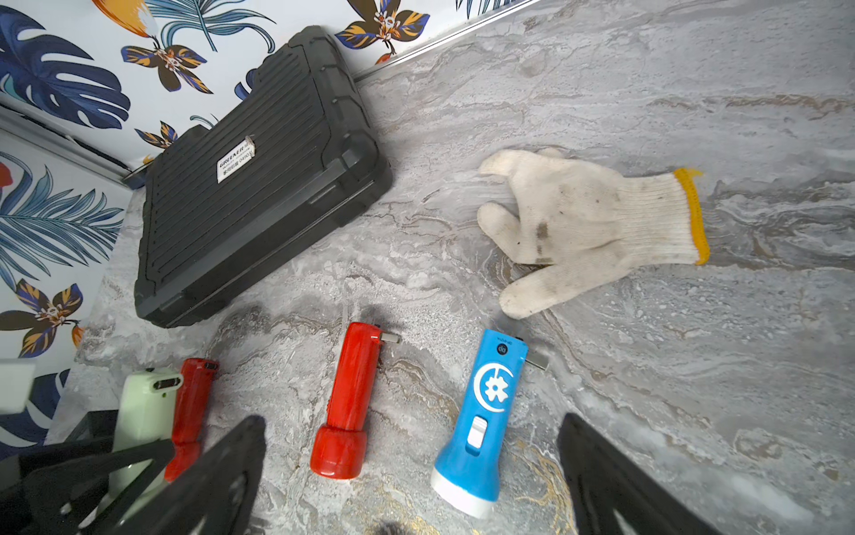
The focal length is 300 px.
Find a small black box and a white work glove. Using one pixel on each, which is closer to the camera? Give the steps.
Small black box: pixel (236, 210), depth ~ 35.9 cm
White work glove: pixel (601, 224), depth ~ 24.8 cm
Depths: 24.8 < 35.9
Closer to the camera: white work glove
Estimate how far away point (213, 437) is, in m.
0.361
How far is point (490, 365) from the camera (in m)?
0.235
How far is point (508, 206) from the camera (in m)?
0.305
